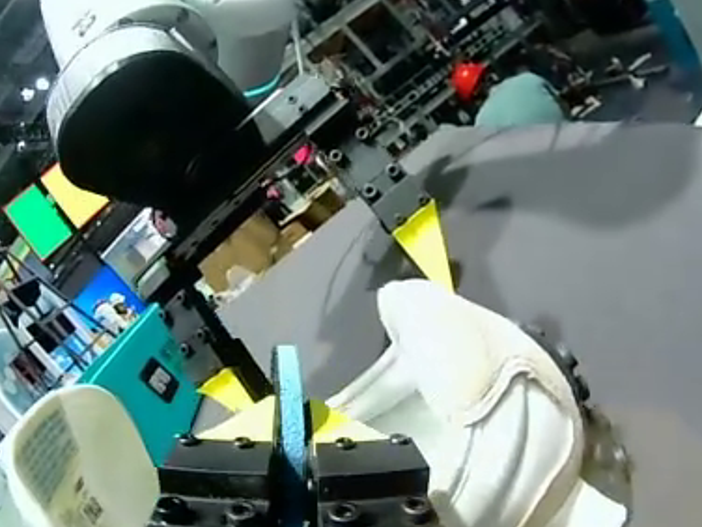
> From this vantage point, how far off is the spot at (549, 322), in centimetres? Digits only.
21.7
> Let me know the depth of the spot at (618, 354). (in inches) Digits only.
6.3
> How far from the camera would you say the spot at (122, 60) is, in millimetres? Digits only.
100
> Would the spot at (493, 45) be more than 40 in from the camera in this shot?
Yes
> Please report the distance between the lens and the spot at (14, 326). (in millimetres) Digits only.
1806
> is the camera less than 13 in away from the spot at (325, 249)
No
